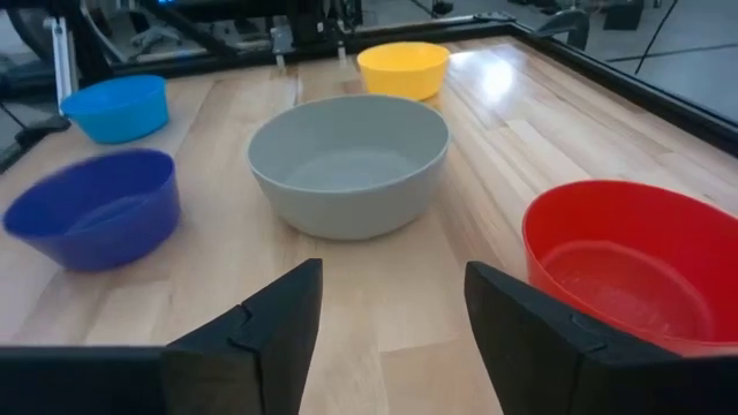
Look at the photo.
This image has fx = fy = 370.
to reach the yellow bowl at 413,76 the gripper should move how much each direction in its frame
Right: 4.6 centimeters / up: 4.8 centimeters / forward: 38.2 centimeters
Does the end effector have to travel left to line up with the red bowl at 631,247? Answer yes or no.
No
Am I, at my fingertips, closer than 50 centimeters to the grey bowl at 347,156? Answer yes or no.
Yes
The dark blue bowl at 123,194: left or right of the hand?
Left
